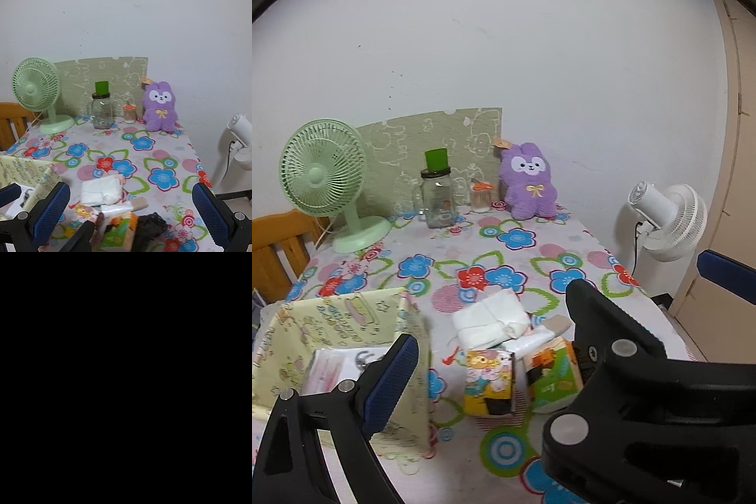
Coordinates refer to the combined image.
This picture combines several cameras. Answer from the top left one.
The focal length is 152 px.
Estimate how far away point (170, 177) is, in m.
0.372
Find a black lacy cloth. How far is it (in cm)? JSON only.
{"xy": [147, 230], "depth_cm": 21.7}
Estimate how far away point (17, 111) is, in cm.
68.1
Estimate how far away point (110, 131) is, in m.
0.589
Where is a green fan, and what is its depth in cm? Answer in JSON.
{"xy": [38, 93], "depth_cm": 44.5}
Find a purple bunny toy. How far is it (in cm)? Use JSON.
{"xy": [160, 108], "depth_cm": 56.3}
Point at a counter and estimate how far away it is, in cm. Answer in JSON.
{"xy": [107, 149], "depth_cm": 48.0}
